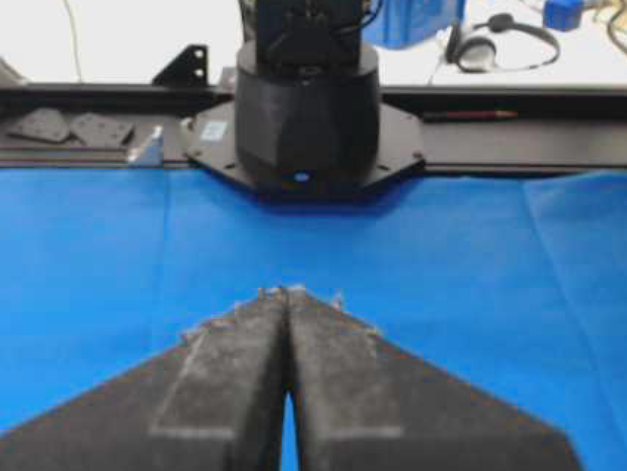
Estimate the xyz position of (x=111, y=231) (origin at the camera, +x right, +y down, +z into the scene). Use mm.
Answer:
(-150, -3, 710)

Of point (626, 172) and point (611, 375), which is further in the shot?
point (626, 172)

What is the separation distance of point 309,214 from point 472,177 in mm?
148

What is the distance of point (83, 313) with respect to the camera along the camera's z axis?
62.2cm

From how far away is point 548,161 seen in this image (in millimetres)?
807

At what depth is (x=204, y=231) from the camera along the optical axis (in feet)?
2.311

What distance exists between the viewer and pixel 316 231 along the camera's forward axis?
0.708 metres

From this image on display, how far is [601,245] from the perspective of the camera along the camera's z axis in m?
0.698

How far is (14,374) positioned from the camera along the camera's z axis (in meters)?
0.567

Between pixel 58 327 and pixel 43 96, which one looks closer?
pixel 58 327

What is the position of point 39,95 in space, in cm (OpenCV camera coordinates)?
(-25.3, -12.9, 88.8)

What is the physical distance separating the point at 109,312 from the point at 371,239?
0.197 metres

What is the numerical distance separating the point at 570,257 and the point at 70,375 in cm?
35.4

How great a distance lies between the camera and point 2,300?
632 mm

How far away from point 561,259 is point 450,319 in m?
0.114

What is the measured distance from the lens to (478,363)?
1.920ft

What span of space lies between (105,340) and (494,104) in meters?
0.462

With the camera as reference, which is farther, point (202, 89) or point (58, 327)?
point (202, 89)

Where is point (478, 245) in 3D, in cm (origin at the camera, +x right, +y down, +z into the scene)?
(12.0, 0.8, 69.8)

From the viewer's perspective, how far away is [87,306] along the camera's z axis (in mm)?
629

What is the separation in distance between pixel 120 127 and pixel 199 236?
0.201 metres
